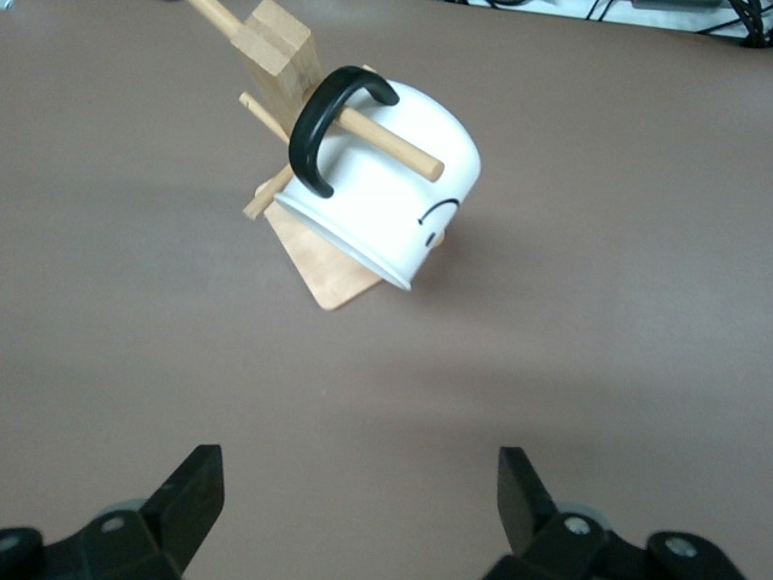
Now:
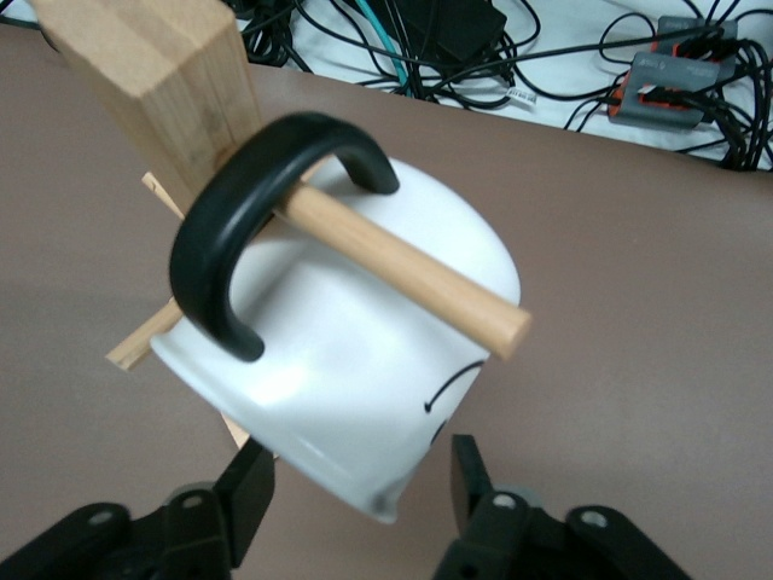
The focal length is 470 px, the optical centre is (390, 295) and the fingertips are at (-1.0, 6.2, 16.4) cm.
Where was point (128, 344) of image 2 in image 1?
[255, 202]
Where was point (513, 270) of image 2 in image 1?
[472, 144]
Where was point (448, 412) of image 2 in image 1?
[435, 228]
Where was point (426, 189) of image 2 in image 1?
[415, 98]
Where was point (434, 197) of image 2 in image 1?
[419, 103]
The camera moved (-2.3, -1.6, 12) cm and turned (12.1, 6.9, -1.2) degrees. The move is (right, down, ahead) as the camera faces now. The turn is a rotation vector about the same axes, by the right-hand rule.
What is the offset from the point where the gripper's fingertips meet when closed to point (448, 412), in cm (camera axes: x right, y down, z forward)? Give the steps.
In image 1: (435, 228)
Lens distortion: small
With the camera's turn undone = (435, 228) rotated by (-12.1, -6.9, 1.2) degrees = (378, 328)
Shift in y = 328 - 412 = -84 px
Pixels from centre = 328 - 295 = 33 px
Depth = (focal length * move down - pixels from centre * move ahead) / shift = (470 * (-1.6) - 33 * 12) / (-84) = (-752 - 396) / (-84) = -1148 / (-84) = 13.7 cm
Right of the camera = (x - centre x) * depth / focal length = (448 - 390) * 13.7 / 470 = 1.7 cm
Down from the camera = (y - centre y) * depth / focal length = (412 - 295) * 13.7 / 470 = 3.4 cm
From the fingertips = (right, down, depth) - fingertips = (1.7, 3.4, 13.7) - (-1.0, 6.2, 16.4) = (2.7, -2.8, -2.7) cm
Between the fingers? no
